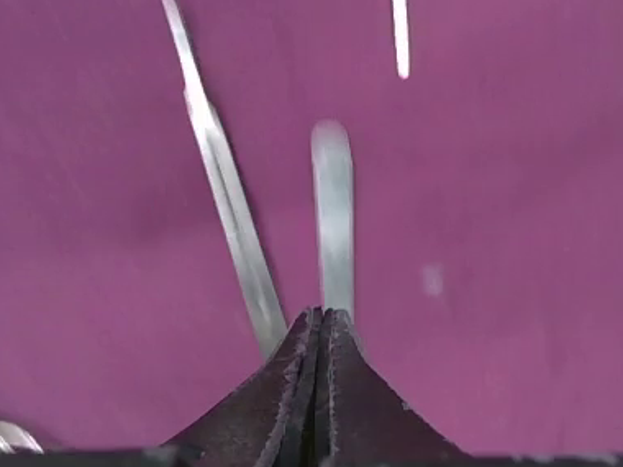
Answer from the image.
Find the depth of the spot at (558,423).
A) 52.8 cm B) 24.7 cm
B
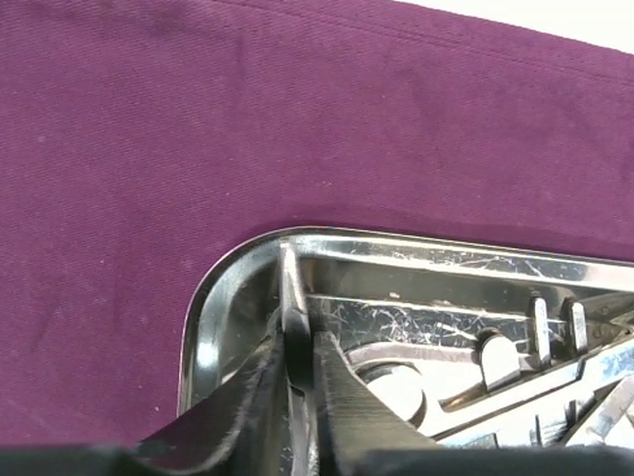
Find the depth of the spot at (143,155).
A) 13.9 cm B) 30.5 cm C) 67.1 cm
A
